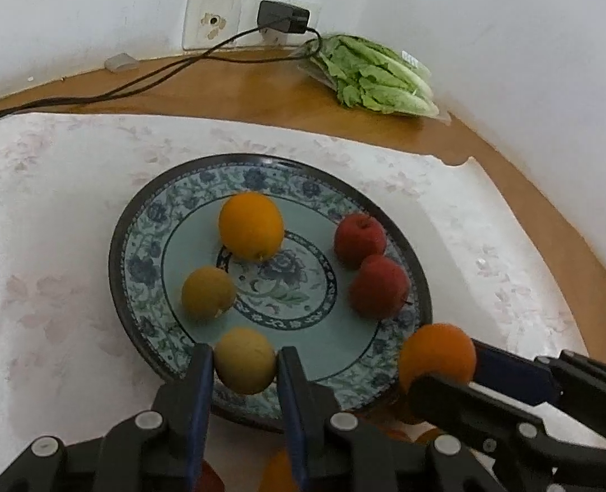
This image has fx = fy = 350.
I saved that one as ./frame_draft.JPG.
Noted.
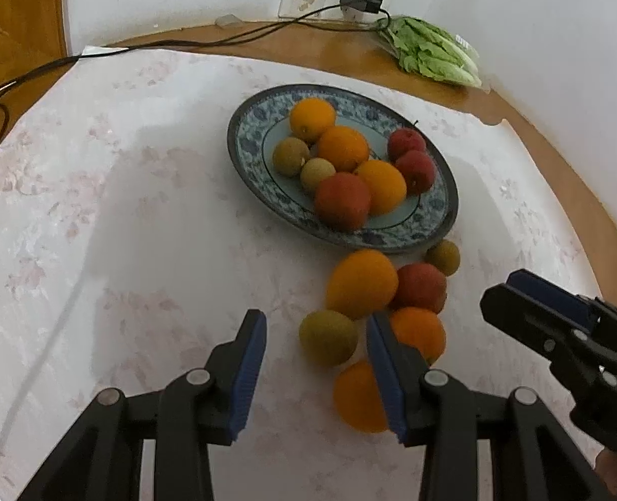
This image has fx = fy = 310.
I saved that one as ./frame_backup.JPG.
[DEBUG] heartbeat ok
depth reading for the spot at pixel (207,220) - 16.9 cm
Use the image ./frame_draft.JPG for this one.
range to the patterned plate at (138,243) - 15.8 cm
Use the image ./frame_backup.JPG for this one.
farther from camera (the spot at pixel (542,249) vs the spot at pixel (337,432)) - the spot at pixel (542,249)
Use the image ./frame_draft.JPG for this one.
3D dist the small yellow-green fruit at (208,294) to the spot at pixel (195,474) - 8.6 cm
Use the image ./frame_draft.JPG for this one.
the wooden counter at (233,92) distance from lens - 34.4 cm
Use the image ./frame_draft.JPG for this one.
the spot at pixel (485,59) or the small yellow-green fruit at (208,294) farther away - the spot at pixel (485,59)
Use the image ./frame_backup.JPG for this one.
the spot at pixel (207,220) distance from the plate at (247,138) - 6.9 cm
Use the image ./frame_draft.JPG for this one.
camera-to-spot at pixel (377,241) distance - 19.1 cm
